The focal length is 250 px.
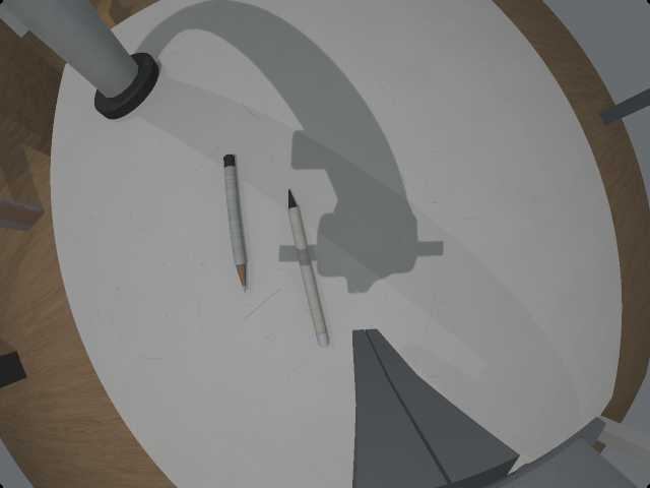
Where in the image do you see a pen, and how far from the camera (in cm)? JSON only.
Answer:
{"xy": [307, 271], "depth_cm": 19.3}

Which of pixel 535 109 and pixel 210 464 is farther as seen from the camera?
pixel 535 109

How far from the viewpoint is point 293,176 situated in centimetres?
20.6

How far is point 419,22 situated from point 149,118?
36.6 centimetres

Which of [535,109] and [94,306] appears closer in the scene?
[94,306]

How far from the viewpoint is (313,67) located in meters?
0.21

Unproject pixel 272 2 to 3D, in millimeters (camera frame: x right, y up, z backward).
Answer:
(-70, 321, -219)

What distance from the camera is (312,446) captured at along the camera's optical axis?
192 millimetres

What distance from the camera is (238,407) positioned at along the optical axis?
18.8 cm

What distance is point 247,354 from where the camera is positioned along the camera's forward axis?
19.3 centimetres

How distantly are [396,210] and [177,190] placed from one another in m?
0.20

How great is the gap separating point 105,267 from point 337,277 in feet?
0.76

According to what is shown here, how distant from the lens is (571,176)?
247 millimetres

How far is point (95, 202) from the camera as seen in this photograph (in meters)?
0.19

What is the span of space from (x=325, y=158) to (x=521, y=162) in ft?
0.81

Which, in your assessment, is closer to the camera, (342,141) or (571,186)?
(342,141)

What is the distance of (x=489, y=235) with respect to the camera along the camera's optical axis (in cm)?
22.1

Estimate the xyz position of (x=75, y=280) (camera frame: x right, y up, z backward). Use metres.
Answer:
(-0.275, -0.040, -0.177)
